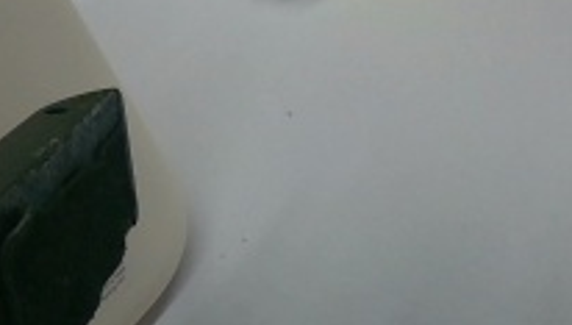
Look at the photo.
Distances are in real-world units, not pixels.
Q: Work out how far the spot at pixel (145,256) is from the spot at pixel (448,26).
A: 142 millimetres
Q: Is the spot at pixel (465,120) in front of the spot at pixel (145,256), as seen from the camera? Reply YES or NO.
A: NO
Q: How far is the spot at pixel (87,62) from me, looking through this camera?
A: 142 millimetres
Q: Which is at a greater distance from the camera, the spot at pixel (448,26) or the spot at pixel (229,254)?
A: The spot at pixel (448,26)
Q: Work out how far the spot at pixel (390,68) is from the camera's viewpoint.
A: 221 millimetres
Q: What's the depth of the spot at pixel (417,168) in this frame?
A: 185 millimetres
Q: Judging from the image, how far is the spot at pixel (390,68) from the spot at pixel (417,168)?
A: 52 millimetres
